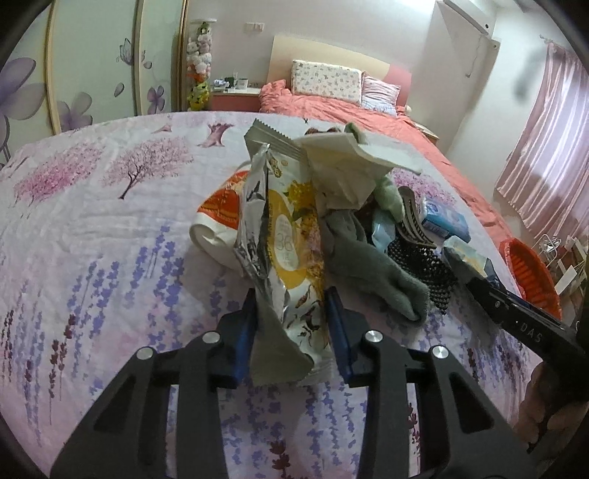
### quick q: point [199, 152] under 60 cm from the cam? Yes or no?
Yes

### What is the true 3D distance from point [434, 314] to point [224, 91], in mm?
Somewhere around 2104 mm.

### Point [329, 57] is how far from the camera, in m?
That's 1.607 m.

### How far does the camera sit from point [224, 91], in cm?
Its depth is about 159.4 cm.

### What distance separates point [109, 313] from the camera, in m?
Depth: 0.112 m.

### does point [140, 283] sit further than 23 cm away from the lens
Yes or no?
No

